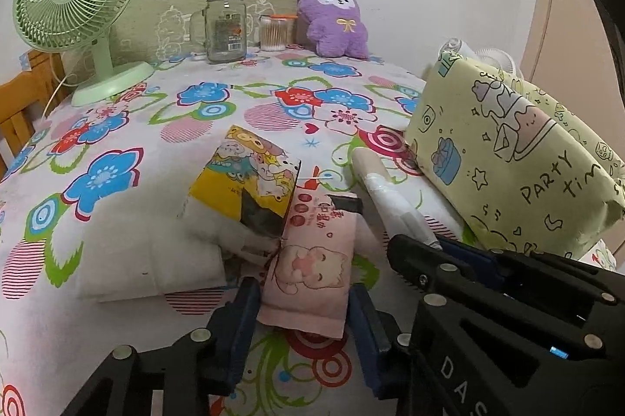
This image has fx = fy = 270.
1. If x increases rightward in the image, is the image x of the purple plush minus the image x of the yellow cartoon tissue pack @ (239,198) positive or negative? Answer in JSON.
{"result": "positive"}
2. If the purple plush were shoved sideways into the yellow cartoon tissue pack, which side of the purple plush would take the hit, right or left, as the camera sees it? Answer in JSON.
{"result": "left"}
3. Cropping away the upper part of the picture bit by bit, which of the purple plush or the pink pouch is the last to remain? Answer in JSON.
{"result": "the pink pouch"}
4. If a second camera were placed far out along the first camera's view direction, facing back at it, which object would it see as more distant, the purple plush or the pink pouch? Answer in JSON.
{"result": "the pink pouch"}
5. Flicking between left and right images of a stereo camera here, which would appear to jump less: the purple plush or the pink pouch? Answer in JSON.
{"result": "the purple plush"}
